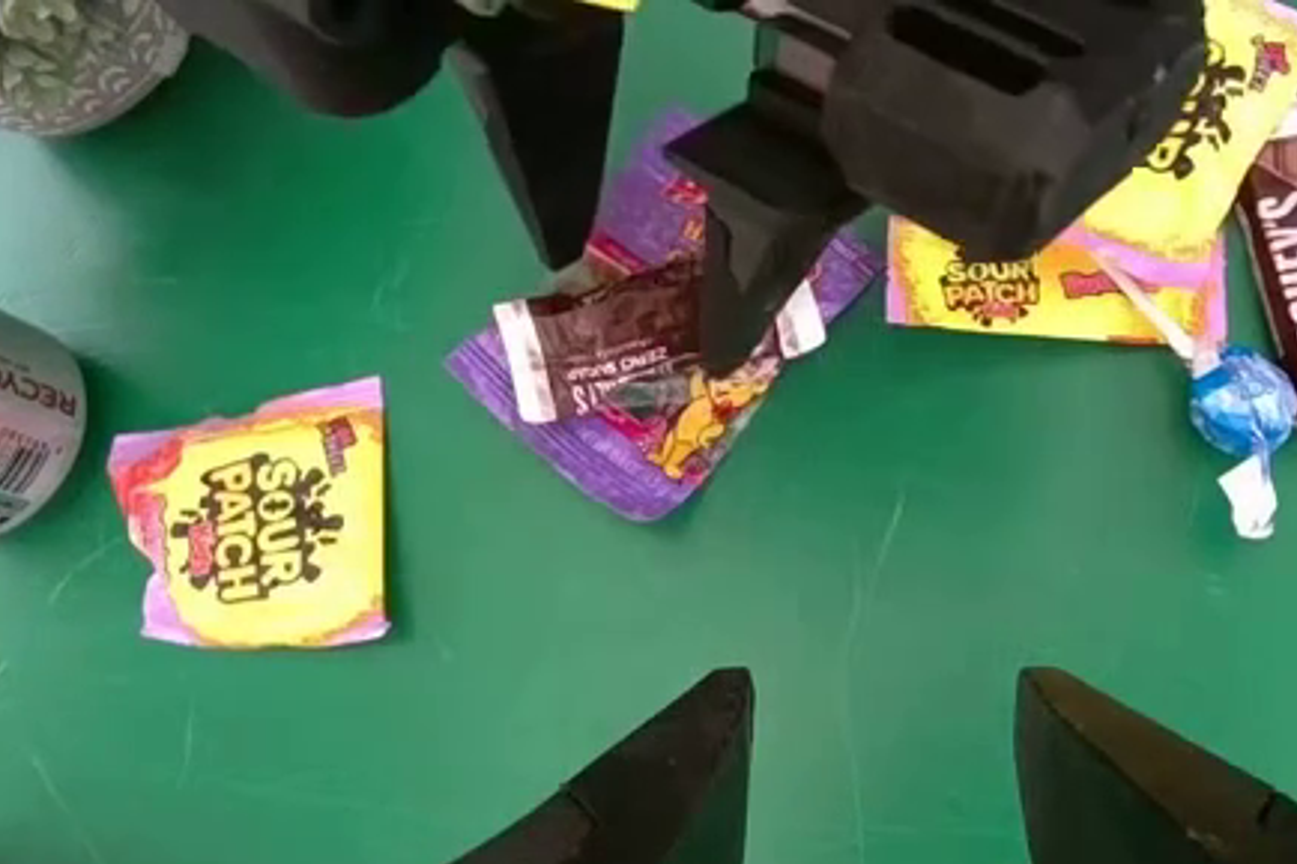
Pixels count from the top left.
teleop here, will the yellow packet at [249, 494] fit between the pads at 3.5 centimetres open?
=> No
